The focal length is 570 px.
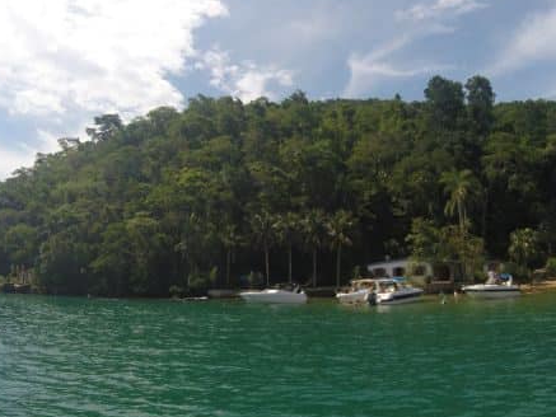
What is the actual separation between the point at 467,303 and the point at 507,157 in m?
38.9

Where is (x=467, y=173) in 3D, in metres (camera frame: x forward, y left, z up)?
(69.59, -23.84, 4.39)

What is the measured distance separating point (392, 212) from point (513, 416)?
205 feet

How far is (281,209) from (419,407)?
55.7 metres

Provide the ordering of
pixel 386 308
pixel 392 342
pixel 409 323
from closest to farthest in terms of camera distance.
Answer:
1. pixel 392 342
2. pixel 409 323
3. pixel 386 308

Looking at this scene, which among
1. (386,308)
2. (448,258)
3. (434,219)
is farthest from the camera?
(434,219)

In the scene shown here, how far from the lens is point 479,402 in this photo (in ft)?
50.1

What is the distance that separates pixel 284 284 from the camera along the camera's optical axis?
68095 millimetres

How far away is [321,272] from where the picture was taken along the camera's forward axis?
71355 millimetres

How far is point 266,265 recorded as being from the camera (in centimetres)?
6829

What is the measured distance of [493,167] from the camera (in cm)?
7756

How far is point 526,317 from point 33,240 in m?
69.5

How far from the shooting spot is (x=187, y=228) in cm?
6748

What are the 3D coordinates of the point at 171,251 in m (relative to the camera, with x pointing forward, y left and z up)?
(68.37, 12.62, -5.05)

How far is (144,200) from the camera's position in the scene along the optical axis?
244 ft

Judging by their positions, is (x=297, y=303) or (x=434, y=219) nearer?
(x=297, y=303)

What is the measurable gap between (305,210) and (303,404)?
174 ft

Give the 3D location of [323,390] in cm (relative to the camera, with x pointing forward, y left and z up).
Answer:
(1757, -144, -564)

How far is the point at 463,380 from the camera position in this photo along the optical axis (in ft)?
58.6

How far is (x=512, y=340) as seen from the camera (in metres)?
25.1

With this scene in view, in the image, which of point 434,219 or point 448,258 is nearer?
point 448,258

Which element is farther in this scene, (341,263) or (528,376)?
(341,263)

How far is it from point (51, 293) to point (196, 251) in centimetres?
2298
